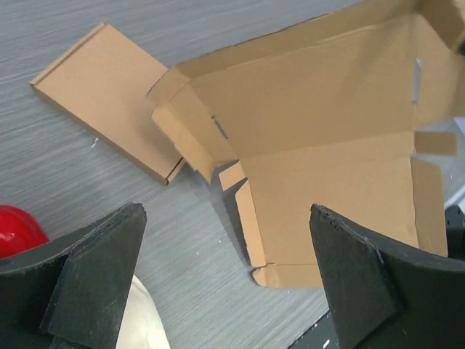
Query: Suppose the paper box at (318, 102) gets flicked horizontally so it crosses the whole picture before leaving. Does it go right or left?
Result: Left
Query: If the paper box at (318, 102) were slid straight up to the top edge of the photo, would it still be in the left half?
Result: No
